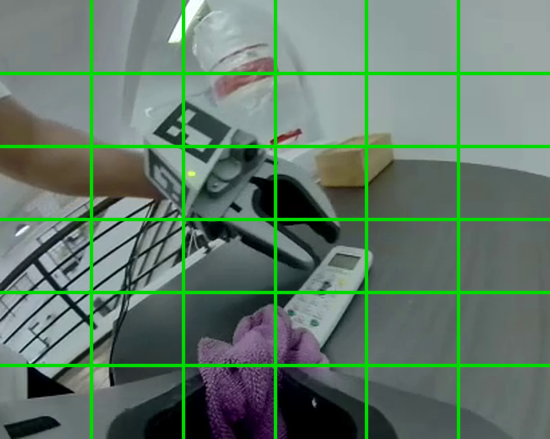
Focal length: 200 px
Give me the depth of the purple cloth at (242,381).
2.7 in

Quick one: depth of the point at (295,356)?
3.8 in

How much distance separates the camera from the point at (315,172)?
24.1 in

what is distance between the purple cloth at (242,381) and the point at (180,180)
5.6 in

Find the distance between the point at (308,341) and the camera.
4.3 in

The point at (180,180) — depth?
5.9 in

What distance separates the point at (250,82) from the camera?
20.6 in

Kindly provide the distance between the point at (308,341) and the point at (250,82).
24.4 in

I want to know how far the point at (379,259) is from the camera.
9.1 in

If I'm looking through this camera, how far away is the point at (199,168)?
6.0 in

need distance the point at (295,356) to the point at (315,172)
22.4 in

